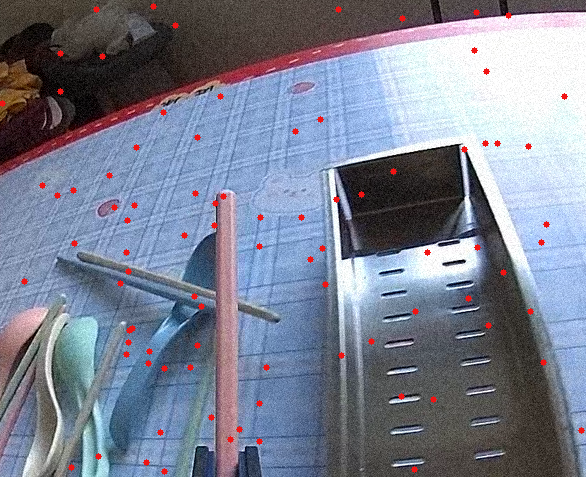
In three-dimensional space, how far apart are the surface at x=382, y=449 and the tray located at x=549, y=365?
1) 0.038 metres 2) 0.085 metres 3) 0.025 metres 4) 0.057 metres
2
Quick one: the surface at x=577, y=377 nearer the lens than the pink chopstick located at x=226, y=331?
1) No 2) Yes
1
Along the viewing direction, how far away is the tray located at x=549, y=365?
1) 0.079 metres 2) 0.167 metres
2
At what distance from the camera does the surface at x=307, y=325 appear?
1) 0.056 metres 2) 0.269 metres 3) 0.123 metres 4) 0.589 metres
2
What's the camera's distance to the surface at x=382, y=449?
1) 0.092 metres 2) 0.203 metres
2
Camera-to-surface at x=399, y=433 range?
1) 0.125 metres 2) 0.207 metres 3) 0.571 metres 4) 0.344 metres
2
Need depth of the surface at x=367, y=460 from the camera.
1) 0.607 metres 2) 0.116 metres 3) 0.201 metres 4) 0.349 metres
3
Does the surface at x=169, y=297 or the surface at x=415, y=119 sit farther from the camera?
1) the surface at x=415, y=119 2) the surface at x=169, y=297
1
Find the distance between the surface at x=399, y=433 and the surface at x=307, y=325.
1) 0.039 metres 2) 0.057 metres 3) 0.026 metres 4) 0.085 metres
4
